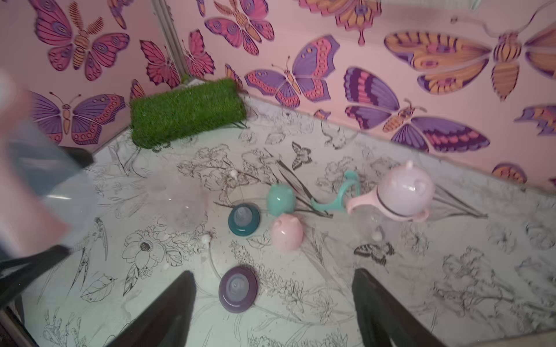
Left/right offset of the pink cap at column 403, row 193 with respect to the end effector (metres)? 0.182 m to the right
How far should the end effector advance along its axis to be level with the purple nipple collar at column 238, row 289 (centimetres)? 15.0 cm
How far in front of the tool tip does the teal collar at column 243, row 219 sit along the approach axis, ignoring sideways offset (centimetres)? 25.7 cm
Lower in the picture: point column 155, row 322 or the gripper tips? point column 155, row 322
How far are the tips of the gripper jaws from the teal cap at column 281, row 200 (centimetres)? 32.0 cm
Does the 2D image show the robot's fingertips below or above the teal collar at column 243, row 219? below
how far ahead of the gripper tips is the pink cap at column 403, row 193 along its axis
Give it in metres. 0.173 m
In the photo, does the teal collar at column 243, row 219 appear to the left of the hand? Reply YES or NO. YES
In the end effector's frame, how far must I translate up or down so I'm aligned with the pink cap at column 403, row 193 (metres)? 0.062 m down
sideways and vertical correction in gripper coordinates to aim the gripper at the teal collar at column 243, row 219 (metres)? 0.063 m to the left and 0.177 m down
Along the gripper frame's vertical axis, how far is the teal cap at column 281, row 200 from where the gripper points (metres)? 0.150 m down
